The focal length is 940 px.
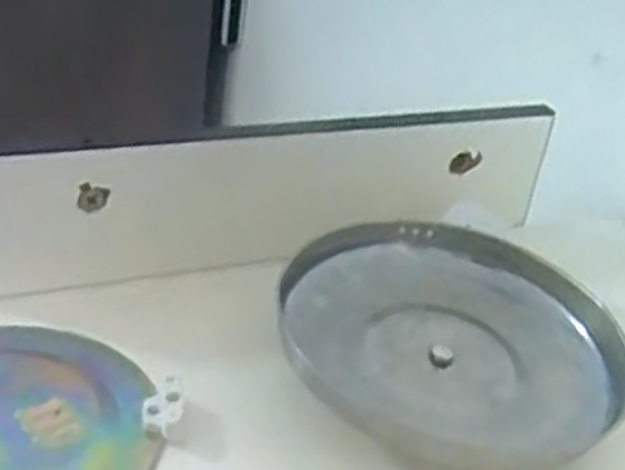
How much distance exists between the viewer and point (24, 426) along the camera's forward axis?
449mm

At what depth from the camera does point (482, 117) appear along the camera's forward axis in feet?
2.09

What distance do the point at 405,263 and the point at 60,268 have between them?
205mm

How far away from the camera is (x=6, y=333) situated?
0.51m

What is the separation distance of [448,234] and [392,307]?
0.228 feet

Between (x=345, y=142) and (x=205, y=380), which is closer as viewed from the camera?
(x=205, y=380)

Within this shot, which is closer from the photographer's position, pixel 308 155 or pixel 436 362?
pixel 436 362

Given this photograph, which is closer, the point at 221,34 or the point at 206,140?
the point at 206,140

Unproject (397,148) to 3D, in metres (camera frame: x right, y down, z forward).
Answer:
(0.054, -0.055, 0.602)

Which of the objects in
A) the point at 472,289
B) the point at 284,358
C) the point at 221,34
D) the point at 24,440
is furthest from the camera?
the point at 221,34

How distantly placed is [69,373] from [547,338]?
0.858ft

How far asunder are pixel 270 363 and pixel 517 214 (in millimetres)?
272

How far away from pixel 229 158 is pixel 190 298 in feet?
0.32

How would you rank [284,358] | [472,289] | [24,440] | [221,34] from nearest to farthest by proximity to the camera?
[24,440] → [284,358] → [472,289] → [221,34]

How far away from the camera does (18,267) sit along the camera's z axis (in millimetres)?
536

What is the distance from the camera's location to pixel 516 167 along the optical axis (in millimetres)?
667

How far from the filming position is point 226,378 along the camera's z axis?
499mm

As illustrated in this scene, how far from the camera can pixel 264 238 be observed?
0.59m

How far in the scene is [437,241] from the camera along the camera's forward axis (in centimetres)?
57.3

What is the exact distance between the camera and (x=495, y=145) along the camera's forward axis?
64.7 centimetres

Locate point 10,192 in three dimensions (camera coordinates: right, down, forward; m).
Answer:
(-0.165, -0.023, 0.509)

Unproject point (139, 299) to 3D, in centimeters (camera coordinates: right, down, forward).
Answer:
(-10.8, 4.0, 58.1)

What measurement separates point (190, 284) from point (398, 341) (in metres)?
0.15
